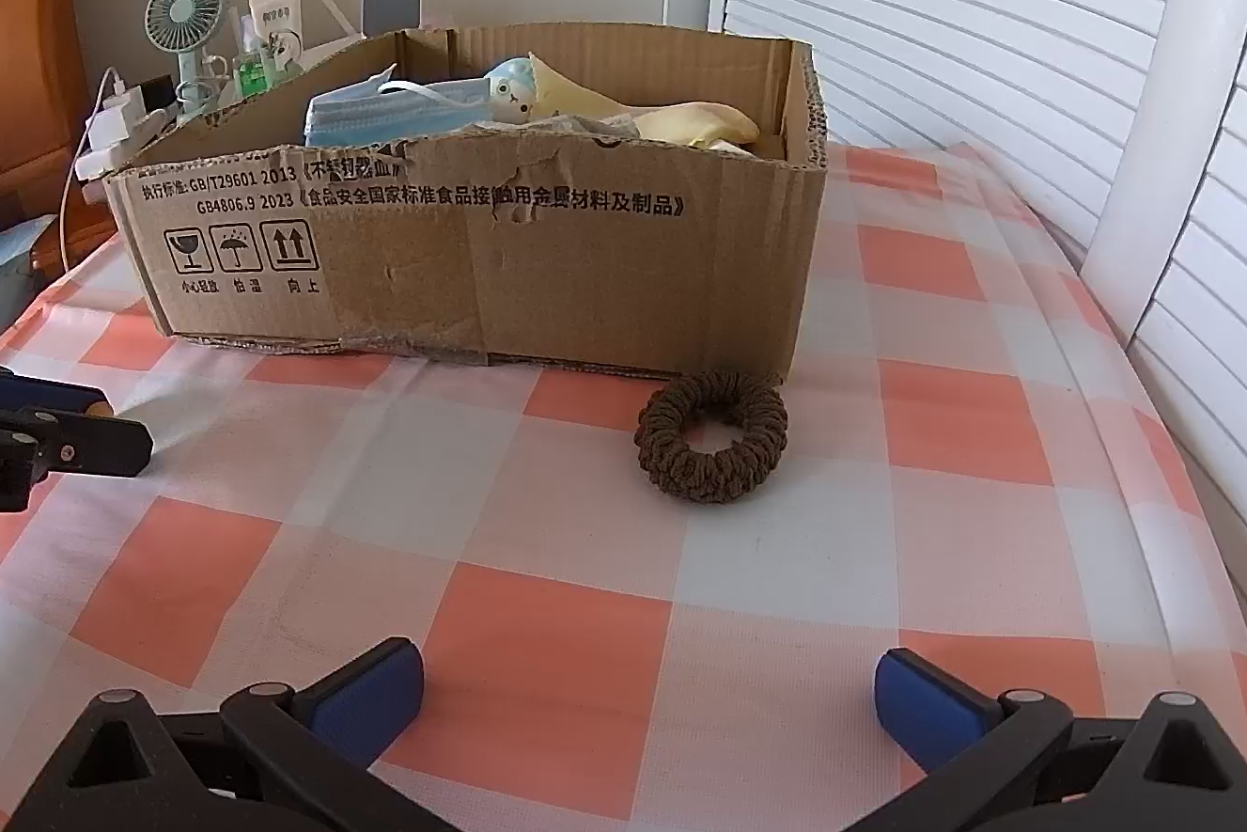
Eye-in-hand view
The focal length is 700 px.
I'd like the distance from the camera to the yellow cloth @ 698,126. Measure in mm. 291 millimetres
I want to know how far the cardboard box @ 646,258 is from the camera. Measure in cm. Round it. 19 centimetres
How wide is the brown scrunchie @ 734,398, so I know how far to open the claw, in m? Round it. 0.04 metres
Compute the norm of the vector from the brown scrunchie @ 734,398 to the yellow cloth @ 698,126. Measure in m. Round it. 0.17 metres
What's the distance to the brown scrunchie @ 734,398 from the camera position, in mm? 201 millimetres
